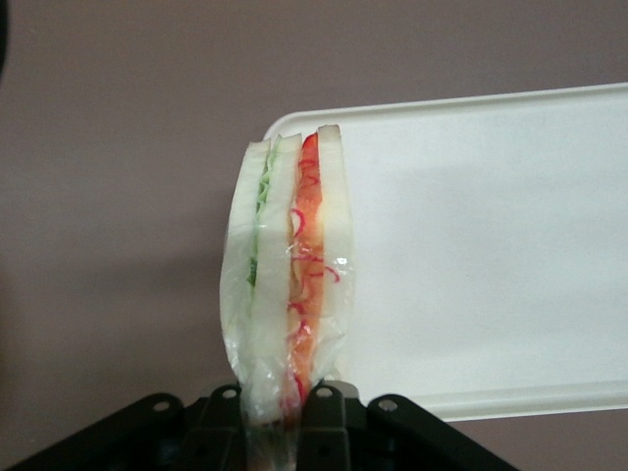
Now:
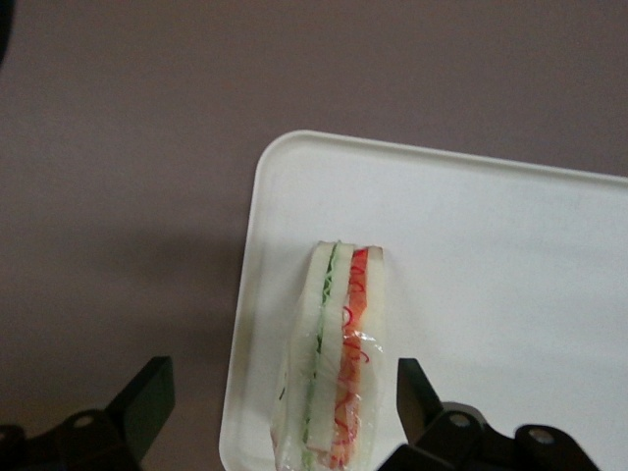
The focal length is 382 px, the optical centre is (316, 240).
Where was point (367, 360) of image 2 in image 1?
moved
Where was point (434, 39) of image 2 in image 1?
[388, 6]
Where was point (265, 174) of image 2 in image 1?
hidden
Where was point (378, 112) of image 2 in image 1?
[354, 81]
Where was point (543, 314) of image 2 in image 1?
[534, 223]
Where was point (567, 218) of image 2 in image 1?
[538, 136]
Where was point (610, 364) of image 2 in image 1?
[601, 253]
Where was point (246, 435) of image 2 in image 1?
hidden
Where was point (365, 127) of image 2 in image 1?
[346, 97]
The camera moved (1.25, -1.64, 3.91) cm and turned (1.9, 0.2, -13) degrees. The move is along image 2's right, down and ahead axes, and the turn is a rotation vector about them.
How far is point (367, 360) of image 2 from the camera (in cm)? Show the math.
Same point in image 1: it moved, so can't triangulate
Depth by eye ≈ 20.7 cm
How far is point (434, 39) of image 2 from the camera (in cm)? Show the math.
Same point in image 1: (388, 6)
Lens distortion: small
With the camera's turn undone = (388, 6) rotated by (-1.9, -0.2, 13) degrees = (434, 45)
Shift in y = 45 - 39 = 6 px, too small to triangulate
Depth by eye ≈ 27.0 cm
